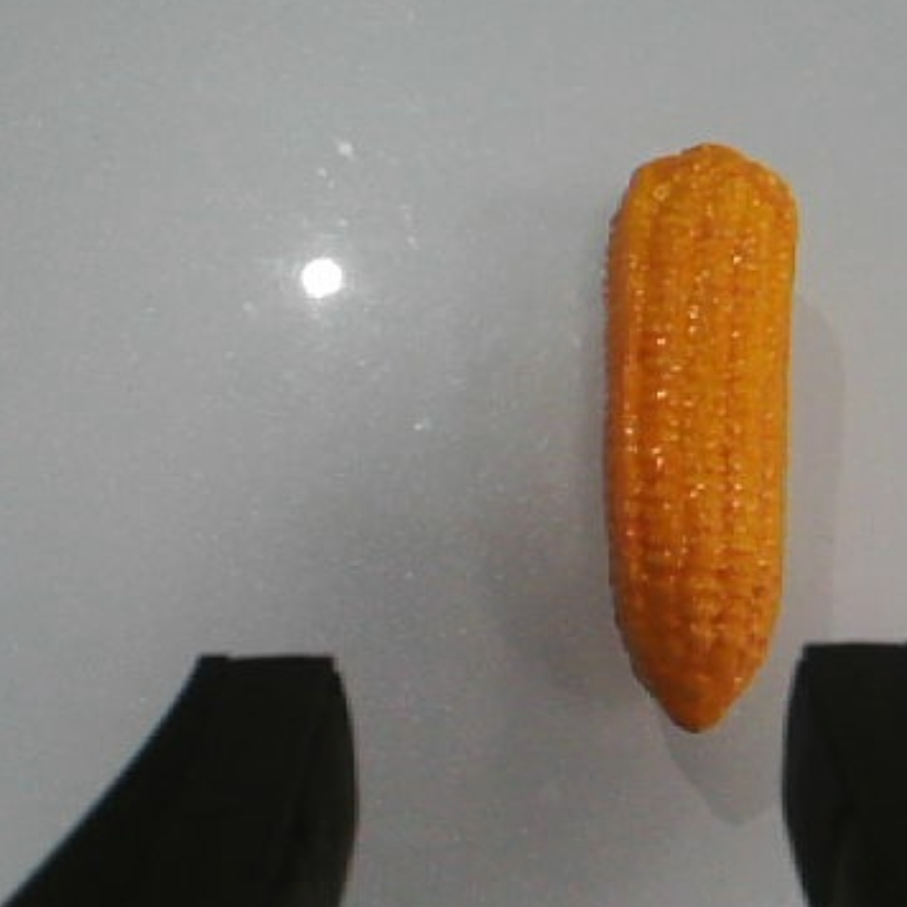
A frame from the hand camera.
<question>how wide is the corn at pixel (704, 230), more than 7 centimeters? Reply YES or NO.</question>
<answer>NO</answer>
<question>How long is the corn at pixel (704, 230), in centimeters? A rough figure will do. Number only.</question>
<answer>13</answer>
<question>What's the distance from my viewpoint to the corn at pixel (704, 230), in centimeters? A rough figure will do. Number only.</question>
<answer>28</answer>
